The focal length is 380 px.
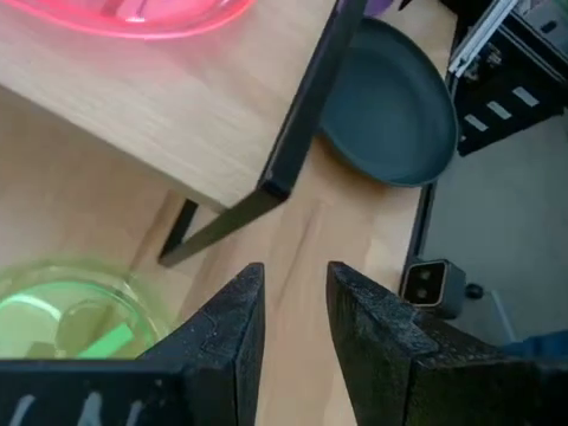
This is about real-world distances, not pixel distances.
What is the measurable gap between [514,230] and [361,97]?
172.3cm

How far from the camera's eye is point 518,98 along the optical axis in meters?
0.651

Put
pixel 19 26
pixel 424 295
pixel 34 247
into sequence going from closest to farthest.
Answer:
pixel 19 26
pixel 34 247
pixel 424 295

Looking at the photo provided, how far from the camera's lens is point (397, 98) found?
435 mm

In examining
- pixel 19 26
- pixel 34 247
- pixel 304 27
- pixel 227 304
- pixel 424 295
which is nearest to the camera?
pixel 227 304

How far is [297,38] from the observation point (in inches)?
7.90

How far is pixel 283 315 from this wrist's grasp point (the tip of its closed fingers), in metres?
0.210

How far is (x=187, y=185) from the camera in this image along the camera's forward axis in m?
0.154

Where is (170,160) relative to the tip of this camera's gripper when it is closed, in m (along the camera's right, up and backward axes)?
(-0.049, 0.041, -0.042)

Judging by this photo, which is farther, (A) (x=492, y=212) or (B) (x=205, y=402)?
(A) (x=492, y=212)

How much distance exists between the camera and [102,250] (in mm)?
261

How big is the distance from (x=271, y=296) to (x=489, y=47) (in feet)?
1.749

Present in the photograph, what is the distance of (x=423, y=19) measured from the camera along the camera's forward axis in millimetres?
505

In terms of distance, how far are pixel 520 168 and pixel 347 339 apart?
2232 mm

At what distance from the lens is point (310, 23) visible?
8.19 inches

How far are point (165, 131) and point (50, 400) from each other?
0.133 meters

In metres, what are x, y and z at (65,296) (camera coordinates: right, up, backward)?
(-0.144, -0.055, -0.243)

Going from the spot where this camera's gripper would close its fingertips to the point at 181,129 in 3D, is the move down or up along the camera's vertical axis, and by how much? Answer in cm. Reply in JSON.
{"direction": "up", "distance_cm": 5.5}

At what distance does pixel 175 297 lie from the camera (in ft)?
0.902

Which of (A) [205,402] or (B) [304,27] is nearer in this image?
(A) [205,402]

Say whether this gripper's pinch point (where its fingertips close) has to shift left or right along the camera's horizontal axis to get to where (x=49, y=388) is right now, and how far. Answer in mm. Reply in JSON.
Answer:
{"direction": "left", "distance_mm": 25}

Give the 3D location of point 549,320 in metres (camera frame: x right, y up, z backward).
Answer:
(1.179, -0.477, -1.757)

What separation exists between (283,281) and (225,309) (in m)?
0.247

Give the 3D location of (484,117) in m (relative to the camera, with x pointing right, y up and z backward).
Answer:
(0.351, 0.167, -0.692)

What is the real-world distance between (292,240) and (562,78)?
577 millimetres

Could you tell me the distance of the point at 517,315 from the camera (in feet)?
5.480

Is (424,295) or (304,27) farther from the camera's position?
(424,295)
